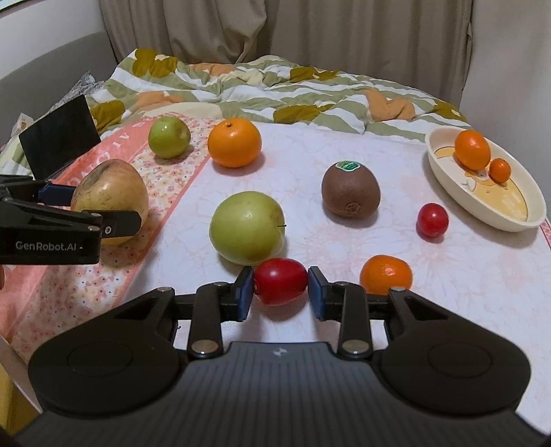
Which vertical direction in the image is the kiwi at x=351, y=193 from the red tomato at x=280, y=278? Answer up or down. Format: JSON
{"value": "up"}
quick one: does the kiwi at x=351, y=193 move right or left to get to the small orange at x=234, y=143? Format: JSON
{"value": "left"}
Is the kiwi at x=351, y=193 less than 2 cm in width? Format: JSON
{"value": false}
